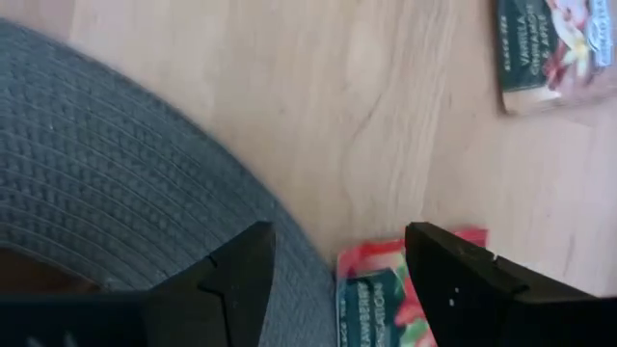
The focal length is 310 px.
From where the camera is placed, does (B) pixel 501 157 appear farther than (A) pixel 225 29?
Yes

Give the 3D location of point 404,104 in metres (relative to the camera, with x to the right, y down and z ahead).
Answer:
(0.037, -0.028, 0.124)

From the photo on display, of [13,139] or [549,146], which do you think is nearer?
[13,139]

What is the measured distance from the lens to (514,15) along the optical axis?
13.3cm

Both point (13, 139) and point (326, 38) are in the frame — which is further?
point (326, 38)

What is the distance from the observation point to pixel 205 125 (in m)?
0.103

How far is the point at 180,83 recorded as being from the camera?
0.100m

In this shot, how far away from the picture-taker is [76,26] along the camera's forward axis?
0.090m

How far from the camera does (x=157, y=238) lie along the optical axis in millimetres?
100

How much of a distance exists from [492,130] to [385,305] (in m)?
0.088

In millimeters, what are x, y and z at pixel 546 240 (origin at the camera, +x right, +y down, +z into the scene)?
(116, 32, 152)

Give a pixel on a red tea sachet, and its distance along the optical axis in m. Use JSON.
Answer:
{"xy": [405, 299], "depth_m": 0.128}

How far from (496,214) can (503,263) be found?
82 millimetres

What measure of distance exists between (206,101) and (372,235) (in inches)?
3.11

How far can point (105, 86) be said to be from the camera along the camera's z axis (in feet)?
0.304

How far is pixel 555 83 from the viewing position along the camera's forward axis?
142 millimetres

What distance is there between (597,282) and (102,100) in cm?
24.0

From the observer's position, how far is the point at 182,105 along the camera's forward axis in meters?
0.100
